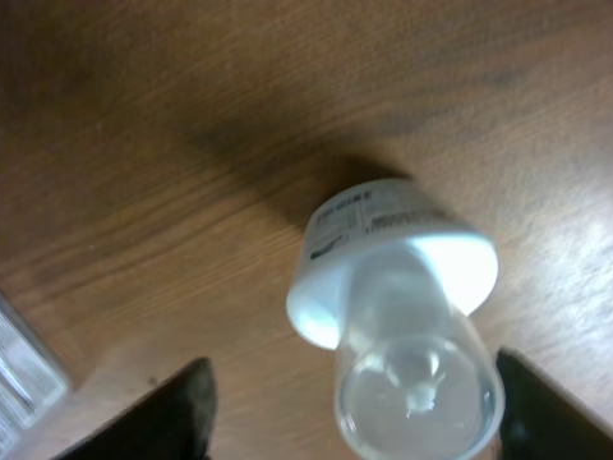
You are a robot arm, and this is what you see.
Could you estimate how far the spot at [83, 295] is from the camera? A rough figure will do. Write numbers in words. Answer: Two hundred twenty-nine millimetres
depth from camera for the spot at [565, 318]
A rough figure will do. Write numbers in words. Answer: Two hundred thirteen millimetres
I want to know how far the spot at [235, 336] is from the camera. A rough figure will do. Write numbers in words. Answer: Two hundred thirty millimetres
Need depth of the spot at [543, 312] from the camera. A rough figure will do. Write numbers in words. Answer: Two hundred thirteen millimetres
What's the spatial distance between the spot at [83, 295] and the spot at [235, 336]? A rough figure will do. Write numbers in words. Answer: Eighty-three millimetres
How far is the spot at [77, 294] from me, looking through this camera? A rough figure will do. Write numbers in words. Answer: Two hundred thirty millimetres
